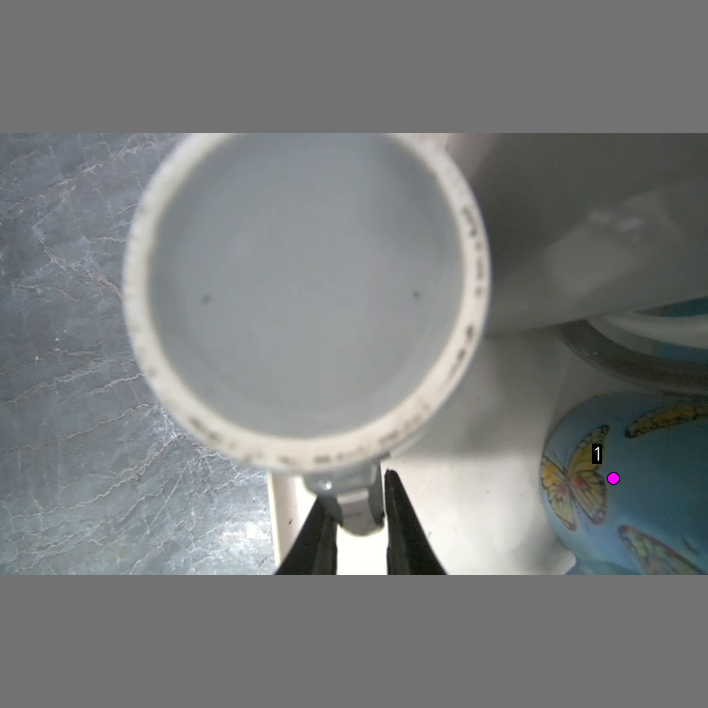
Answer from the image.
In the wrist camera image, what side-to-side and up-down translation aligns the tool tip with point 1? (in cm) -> Right 9.2cm / up 0.6cm
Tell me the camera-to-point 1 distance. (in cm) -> About 9.1cm
